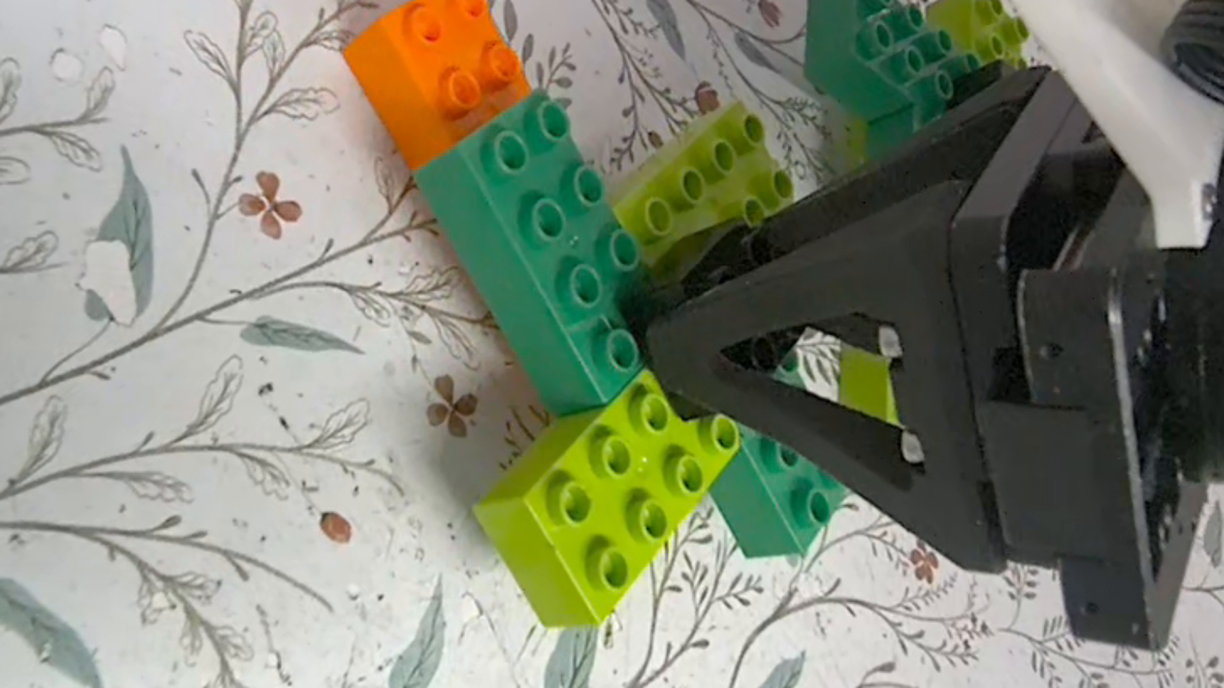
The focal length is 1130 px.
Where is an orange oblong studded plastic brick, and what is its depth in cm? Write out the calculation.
Position in the image: (431, 61)
Opposite edges: (373, 108), (498, 34)
Size in pixels = sqrt((498 - 373)^2 + (108 - 34)^2) = 145 px
True size: about 3.2 cm
Depth = focal length * true size / size in pixels = 1130 * 3.2 / 145 = 24.9 cm
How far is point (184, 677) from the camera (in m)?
0.221
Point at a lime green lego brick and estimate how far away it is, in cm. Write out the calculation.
Position in the image: (612, 481)
Opposite edges: (520, 584), (677, 411)
Size in pixels = sqrt((677 - 520)^2 + (584 - 411)^2) = 234 px
True size: about 5.0 cm
Depth = focal length * true size / size in pixels = 1130 * 5.0 / 234 = 24.1 cm
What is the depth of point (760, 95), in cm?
36.6
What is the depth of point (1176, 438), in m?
0.175
